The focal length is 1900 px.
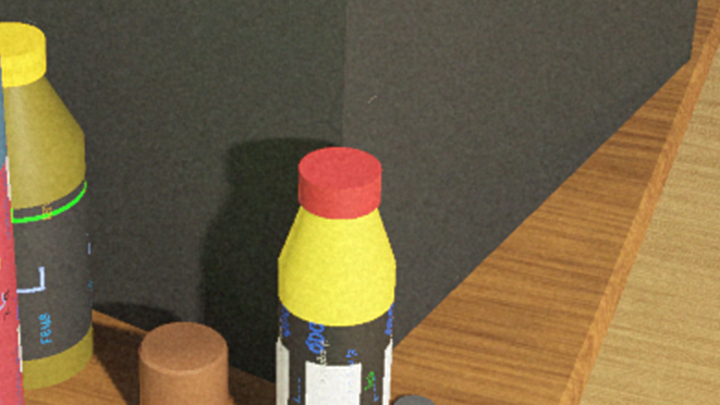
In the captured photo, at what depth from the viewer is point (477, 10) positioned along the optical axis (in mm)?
797

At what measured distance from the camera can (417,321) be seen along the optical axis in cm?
84.0

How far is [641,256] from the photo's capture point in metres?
2.593

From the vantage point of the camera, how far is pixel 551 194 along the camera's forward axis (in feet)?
3.085

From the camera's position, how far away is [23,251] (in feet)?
2.480

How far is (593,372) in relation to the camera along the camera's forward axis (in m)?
2.366

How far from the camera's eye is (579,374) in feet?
2.708

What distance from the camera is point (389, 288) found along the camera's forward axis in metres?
0.707

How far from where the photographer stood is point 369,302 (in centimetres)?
70.0
